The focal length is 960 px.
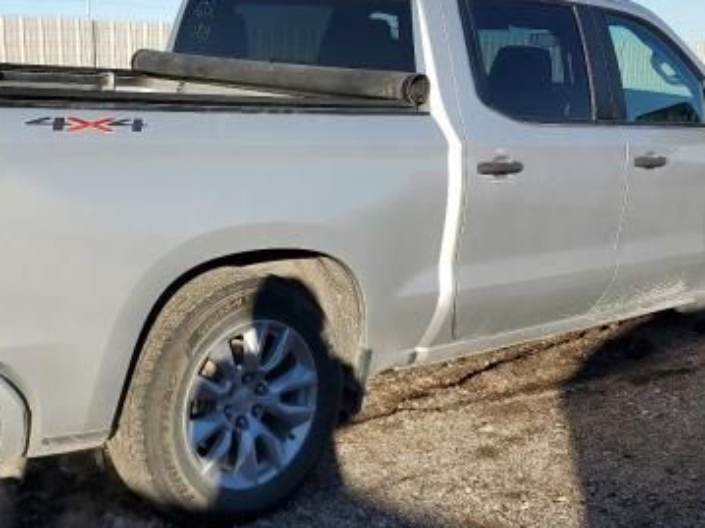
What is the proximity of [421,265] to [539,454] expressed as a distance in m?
1.08

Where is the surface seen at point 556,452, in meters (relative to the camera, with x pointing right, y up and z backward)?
(0.87, -0.81, -4.25)

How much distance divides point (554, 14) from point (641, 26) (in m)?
0.71

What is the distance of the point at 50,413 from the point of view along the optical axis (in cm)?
278

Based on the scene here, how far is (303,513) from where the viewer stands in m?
3.55

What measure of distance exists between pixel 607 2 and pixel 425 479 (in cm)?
245

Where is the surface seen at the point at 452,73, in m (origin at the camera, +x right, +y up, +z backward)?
(0.39, 0.75, -3.85)

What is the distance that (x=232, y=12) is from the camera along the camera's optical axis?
15.8 ft

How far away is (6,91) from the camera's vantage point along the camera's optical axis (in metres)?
2.61

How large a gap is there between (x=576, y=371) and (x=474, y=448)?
1.41m

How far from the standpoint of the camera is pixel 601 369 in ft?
18.0

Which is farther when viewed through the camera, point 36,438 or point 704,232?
point 704,232

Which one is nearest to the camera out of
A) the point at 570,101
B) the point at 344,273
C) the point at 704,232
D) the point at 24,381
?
the point at 24,381

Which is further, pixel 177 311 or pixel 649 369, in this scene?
pixel 649 369

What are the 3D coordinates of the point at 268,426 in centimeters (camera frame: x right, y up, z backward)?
(-30, -58, -344)

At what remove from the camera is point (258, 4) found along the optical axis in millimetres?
4690

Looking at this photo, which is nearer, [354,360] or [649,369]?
[354,360]

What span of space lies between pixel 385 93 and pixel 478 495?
62.3 inches

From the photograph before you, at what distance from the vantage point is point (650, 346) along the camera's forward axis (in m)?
5.94

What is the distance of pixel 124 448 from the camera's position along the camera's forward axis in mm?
3093

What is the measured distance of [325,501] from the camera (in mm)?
3651

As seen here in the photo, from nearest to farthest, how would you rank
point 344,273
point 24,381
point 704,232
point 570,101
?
point 24,381 < point 344,273 < point 570,101 < point 704,232

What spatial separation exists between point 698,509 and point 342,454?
4.51 feet
